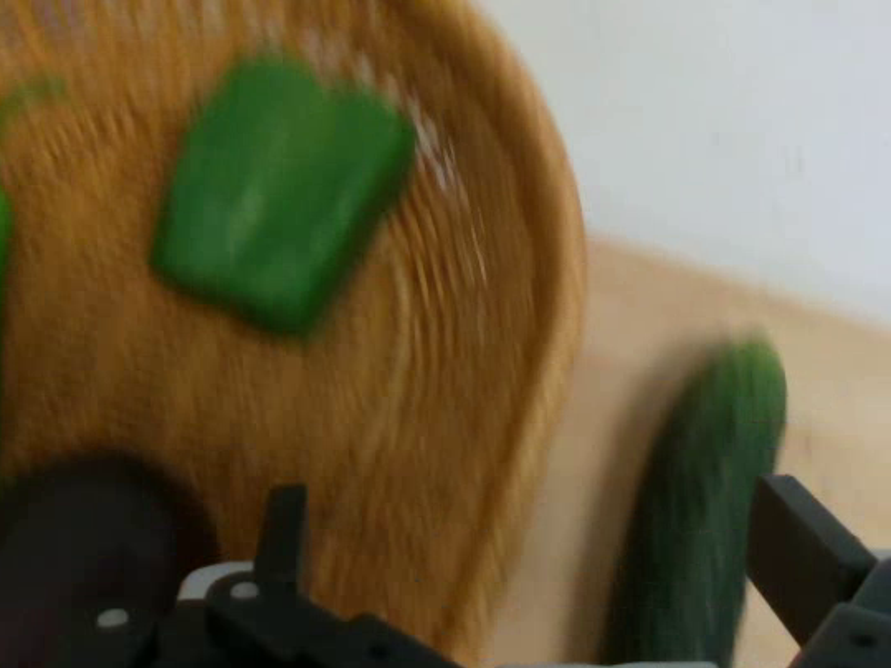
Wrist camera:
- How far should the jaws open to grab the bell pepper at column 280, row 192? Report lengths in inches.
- 2.5 in
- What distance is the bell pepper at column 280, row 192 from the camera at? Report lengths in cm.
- 28.8 cm
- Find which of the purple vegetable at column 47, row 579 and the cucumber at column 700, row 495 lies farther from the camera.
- the cucumber
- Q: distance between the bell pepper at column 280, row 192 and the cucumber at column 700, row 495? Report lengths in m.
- 0.155 m
